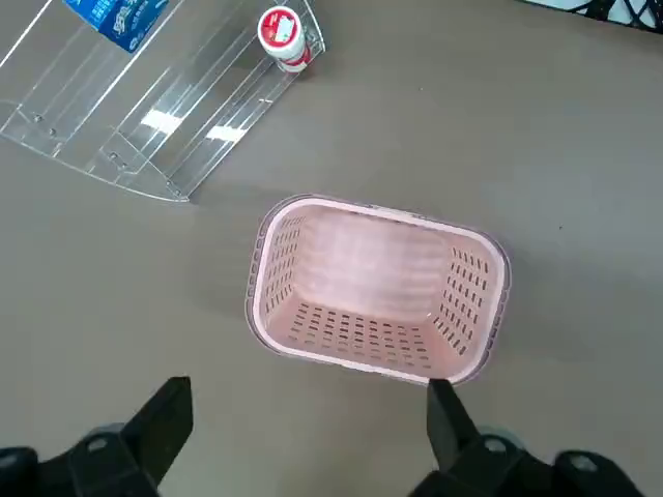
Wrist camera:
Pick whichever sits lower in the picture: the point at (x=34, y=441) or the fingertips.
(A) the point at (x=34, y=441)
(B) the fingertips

A

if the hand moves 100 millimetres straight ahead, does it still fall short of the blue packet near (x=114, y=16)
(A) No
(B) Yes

B

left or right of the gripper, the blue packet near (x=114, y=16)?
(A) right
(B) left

B

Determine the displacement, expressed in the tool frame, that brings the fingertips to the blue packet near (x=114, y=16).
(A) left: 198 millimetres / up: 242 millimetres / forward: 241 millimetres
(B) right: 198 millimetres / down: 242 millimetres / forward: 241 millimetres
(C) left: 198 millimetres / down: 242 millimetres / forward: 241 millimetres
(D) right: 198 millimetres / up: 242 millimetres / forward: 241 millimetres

A

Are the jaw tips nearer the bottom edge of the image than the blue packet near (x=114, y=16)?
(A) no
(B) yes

B

